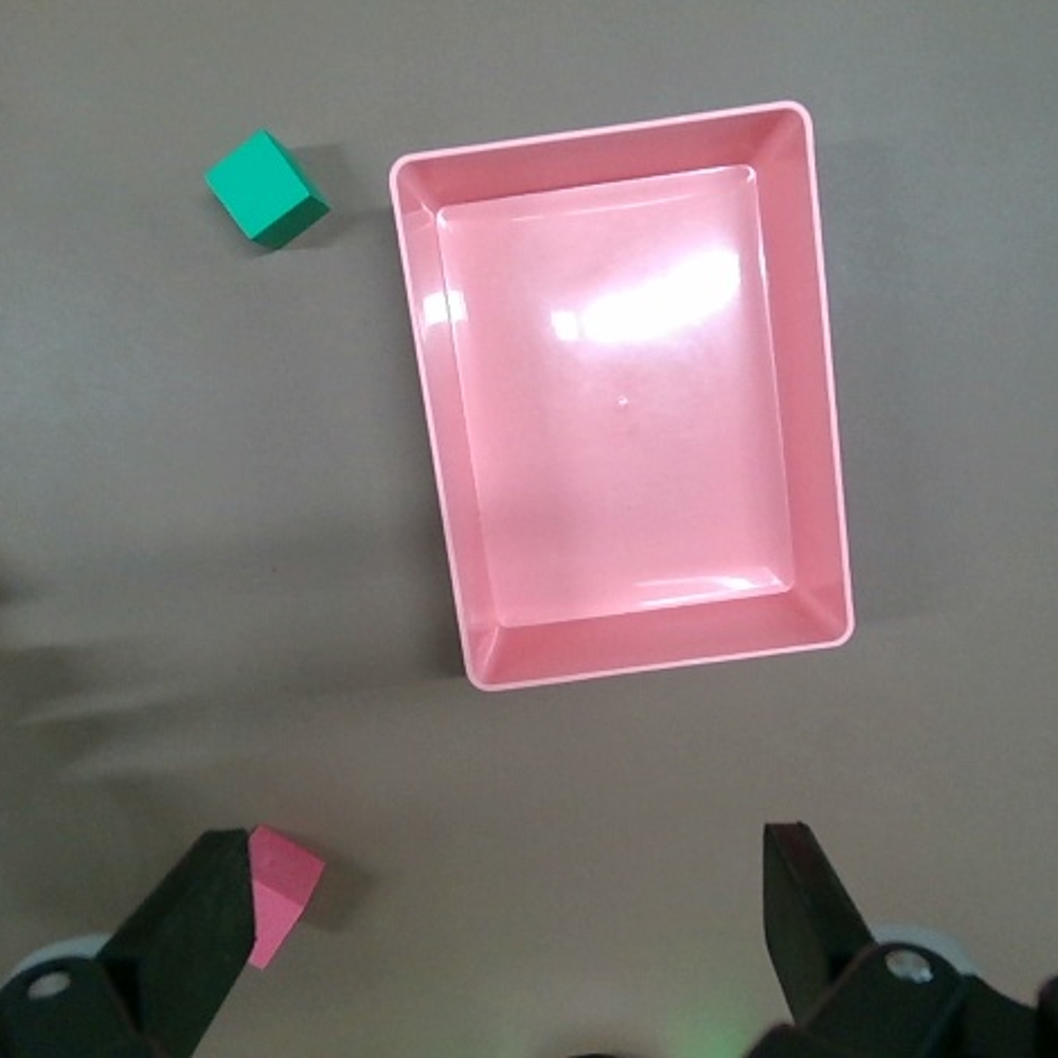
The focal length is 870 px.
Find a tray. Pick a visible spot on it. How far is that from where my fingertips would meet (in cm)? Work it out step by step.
Where the fingertips would meet: at (508, 838), depth ≈ 16.4 cm
Tray: at (809, 381), depth ≈ 53.3 cm
Ahead = object depth − fingertip depth = 53.3 − 16.4 = 36.9 cm
Right of the fingertips ≈ 16.0 cm
Down from the fingertips ≈ -14.5 cm
Distance = √(ahead² + right² + down²) = √(36.9² + 16.0² + (-14.5)²) = 42.8 cm
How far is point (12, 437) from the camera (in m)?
0.616
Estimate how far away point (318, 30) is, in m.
0.569
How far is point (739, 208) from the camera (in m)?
0.581
